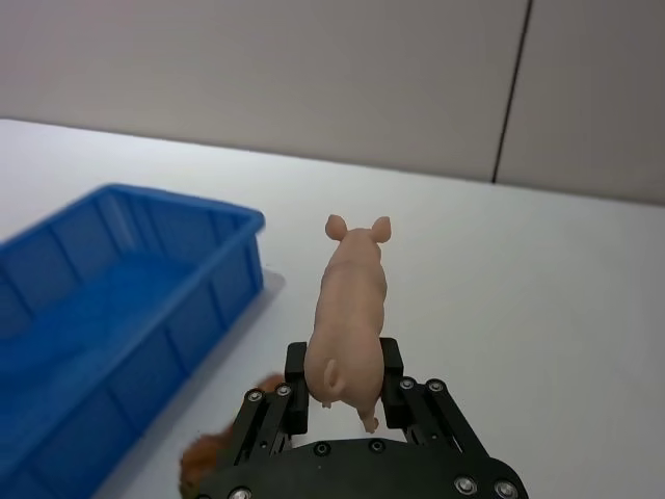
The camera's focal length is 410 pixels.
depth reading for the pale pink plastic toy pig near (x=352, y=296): 16.5 cm.
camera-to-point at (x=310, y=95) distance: 52.5 cm.
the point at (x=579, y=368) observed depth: 28.2 cm.
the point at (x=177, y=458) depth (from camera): 24.5 cm.
